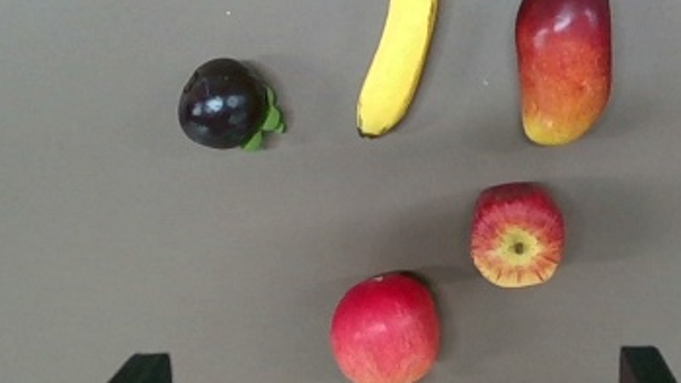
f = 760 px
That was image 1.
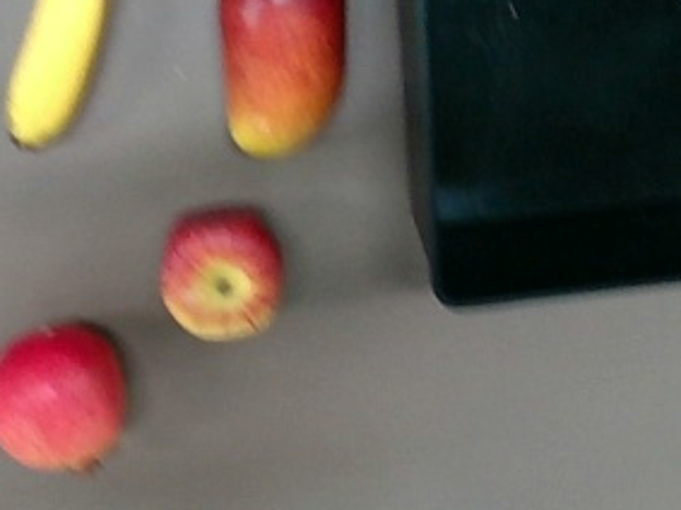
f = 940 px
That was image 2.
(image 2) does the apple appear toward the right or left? left
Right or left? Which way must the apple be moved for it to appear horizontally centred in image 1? left
